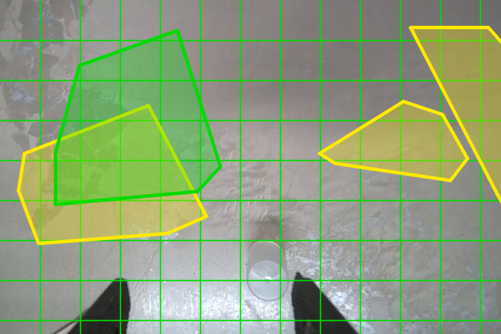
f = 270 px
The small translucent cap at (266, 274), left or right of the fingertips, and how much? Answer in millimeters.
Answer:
33 millimeters right
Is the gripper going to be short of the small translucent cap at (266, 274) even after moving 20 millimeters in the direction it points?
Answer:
Yes
